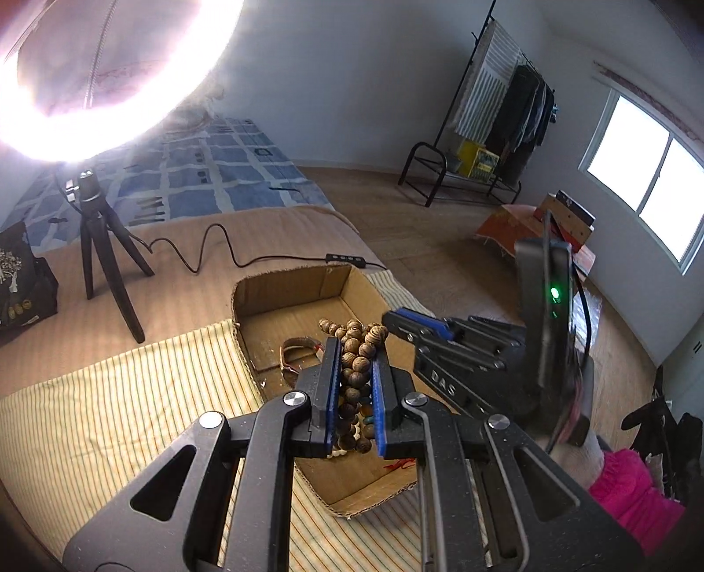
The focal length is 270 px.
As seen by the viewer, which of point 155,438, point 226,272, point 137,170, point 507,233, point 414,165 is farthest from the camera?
point 414,165

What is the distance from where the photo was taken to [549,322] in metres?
0.104

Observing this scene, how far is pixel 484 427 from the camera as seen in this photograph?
6.3cm

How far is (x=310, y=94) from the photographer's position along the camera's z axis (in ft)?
4.371

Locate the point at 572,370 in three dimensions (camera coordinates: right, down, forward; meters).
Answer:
(0.115, 0.048, 0.100)

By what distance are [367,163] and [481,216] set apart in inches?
40.14

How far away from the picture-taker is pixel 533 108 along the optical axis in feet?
4.769

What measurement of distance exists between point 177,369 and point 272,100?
59.48 inches

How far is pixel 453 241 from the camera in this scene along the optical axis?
1.462 meters

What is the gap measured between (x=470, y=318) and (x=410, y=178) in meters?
2.067

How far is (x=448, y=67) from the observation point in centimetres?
153.1

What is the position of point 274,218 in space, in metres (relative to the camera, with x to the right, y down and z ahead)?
(-0.152, -0.114, 0.507)

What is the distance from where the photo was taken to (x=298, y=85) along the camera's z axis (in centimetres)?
125.1

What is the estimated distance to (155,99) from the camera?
14.9 centimetres

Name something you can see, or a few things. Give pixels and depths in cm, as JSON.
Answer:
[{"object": "tan blanket", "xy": [185, 238], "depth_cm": 39.6}, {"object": "cardboard box", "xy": [282, 286], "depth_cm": 32.5}]

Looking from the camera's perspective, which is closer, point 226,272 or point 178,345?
point 178,345

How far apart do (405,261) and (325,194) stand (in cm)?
61.3

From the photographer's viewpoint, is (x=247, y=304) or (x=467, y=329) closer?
(x=467, y=329)
